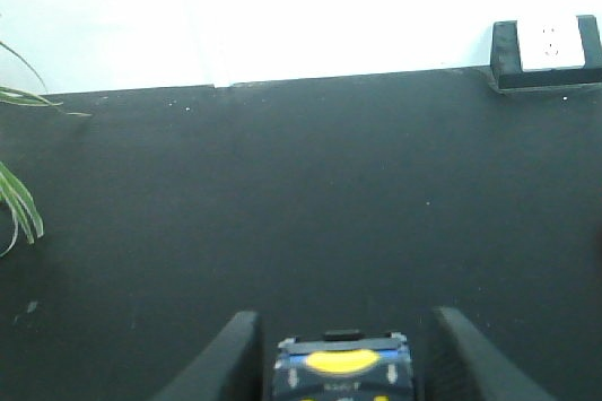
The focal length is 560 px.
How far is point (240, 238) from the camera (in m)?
0.595
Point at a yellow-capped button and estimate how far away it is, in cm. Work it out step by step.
Position in the image: (352, 362)
Edge pixels: (306, 364), (377, 360)
Size in the image = √((377 - 306)² + (364 - 360)²) = 71 px
Actual size ≈ 1.4 cm
Distance = focal length × actual size / size in the image = 560 × 1.4 / 71 = 11.0 cm
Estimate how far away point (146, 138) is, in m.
0.796
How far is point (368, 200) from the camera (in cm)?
62.9
